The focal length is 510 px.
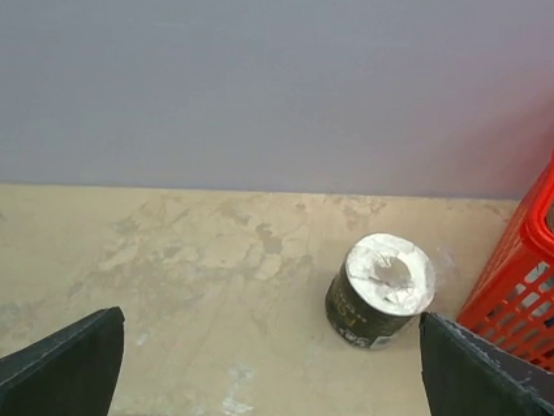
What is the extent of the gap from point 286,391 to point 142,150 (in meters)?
0.329

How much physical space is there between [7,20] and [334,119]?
0.347m

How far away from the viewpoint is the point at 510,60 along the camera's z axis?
0.562 m

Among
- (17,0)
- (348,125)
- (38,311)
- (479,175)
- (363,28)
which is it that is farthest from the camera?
(479,175)

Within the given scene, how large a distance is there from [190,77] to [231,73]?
0.140 ft

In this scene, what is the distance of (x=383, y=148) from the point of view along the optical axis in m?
0.656

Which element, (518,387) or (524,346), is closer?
(518,387)

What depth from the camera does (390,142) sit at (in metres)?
0.650

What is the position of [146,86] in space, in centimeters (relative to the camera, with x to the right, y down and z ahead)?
(-13.7, -12.8, 55.1)

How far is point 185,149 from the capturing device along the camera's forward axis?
0.629 meters

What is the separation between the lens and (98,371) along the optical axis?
5.03 inches

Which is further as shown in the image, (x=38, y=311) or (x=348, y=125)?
(x=348, y=125)

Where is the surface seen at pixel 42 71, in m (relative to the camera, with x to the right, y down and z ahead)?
(-0.235, -0.137, 0.524)

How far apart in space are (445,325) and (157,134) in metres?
0.529

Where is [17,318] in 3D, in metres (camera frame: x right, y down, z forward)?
(-0.279, 0.119, 0.548)

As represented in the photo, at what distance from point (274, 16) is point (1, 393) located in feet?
1.529

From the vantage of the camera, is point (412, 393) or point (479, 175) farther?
point (479, 175)

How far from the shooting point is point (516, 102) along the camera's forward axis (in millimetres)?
613

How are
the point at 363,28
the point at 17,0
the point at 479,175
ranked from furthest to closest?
the point at 479,175 > the point at 363,28 > the point at 17,0

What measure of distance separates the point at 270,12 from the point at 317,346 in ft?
1.183

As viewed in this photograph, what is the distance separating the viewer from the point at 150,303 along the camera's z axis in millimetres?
581

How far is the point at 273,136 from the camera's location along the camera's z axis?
62.4cm

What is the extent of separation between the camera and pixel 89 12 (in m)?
0.480
